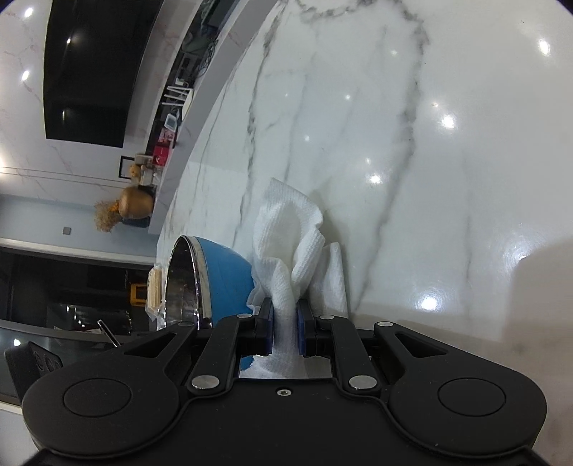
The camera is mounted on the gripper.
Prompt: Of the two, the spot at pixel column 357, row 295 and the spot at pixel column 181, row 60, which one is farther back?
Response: The spot at pixel column 181, row 60 is more distant.

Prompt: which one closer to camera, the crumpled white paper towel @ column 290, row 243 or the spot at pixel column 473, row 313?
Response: The spot at pixel column 473, row 313, by the look of it.

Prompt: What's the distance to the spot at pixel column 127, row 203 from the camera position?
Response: Somewhere near 212.9 cm.

